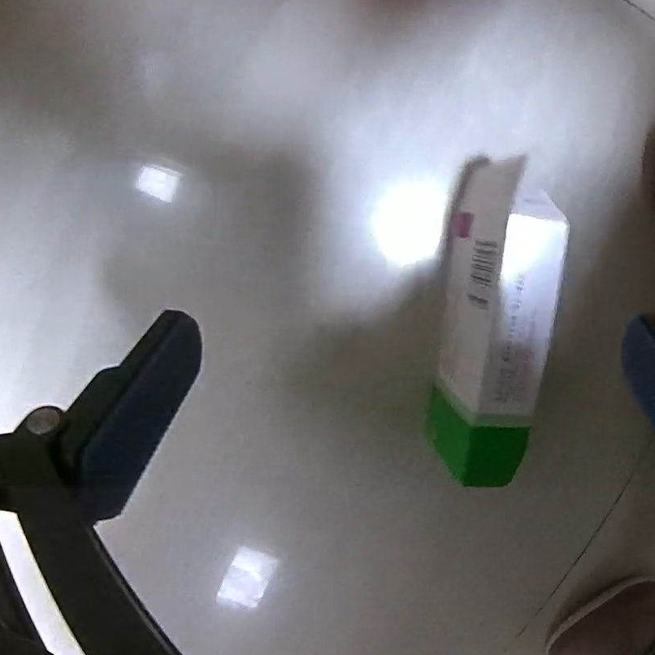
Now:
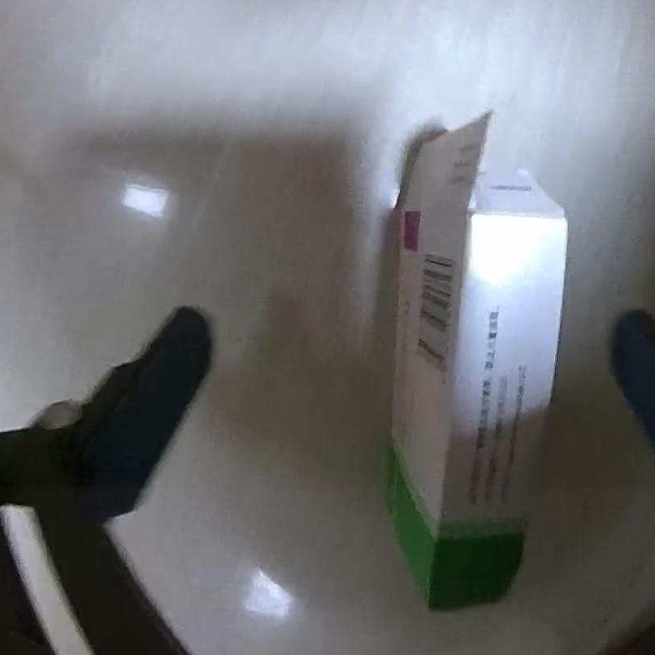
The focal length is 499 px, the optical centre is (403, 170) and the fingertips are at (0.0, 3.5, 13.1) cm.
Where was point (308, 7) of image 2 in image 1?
[394, 62]
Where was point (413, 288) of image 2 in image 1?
[464, 262]
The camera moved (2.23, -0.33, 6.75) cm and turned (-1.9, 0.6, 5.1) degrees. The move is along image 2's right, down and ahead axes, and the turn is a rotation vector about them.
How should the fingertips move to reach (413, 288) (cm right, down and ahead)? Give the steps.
In image 1: (464, 262)
Lens distortion: small
Without the rotation = (464, 262) rotated by (1.9, -0.6, -5.1) degrees = (466, 239)
Shift in x = 466 − 413 = 53 px
Pixels from centre = 466 − 403 = 63 px
Depth = (focal length × move right − pixels from centre × move ahead) ÷ shift = (499 × 2.23 − 63 × 6.75) ÷ 53 = (1112.77 − 425.25) ÷ 53 = 687.52 ÷ 53 = 13.0 cm
Right of the camera = (x − centre x) × depth ÷ focal length = (413 − 403) × 13.0 ÷ 499 = 0.3 cm
Down from the camera = (y − centre y) × depth ÷ focal length = (288 − 170) × 13.0 ÷ 499 = 3.1 cm
From the fingertips = (right, down, depth) − fingertips = (0.3, 3.1, 13.0) − (0.0, 3.5, 13.1) = (0.3, -0.4, -0.1) cm
If I closed now, would that point be between the fingertips? yes
